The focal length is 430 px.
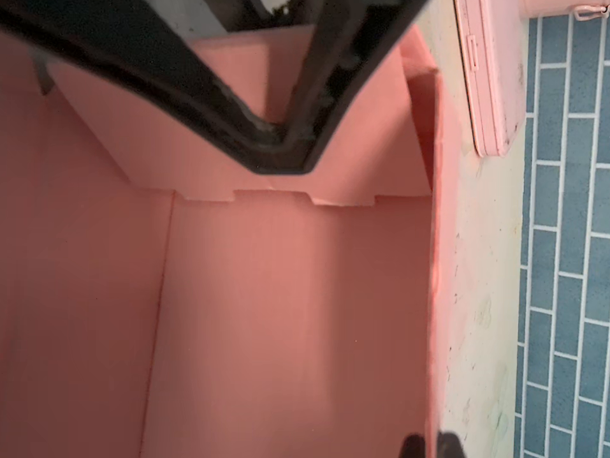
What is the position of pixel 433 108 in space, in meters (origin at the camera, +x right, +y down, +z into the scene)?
(0.032, -0.028, 0.103)

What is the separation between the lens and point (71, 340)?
0.153 m

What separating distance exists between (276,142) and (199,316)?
85 millimetres

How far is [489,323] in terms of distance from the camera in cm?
48.5

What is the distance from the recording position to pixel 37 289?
0.146m

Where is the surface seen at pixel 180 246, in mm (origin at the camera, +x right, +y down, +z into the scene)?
(-41, 6, 170)

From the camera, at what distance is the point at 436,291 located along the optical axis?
86 millimetres

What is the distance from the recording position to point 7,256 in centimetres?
14.0

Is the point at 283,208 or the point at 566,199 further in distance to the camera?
the point at 566,199

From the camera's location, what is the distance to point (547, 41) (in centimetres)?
52.1

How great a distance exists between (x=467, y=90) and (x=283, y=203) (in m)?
0.272

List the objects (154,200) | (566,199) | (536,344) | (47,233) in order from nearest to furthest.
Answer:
(47,233)
(154,200)
(566,199)
(536,344)

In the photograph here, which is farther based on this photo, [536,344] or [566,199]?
[536,344]

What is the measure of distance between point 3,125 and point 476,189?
0.369 metres

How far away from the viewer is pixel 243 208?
0.161 m

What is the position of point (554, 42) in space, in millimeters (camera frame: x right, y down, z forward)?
(336, -239, 515)

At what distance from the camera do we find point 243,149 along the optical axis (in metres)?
0.102

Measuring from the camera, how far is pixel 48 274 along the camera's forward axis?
0.148 meters

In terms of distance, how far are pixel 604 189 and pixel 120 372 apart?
588 millimetres

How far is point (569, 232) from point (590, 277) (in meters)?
0.070

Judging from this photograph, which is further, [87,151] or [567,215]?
[567,215]

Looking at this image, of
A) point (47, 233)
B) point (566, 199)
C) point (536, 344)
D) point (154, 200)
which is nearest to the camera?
point (47, 233)

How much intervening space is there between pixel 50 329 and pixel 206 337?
0.041 m
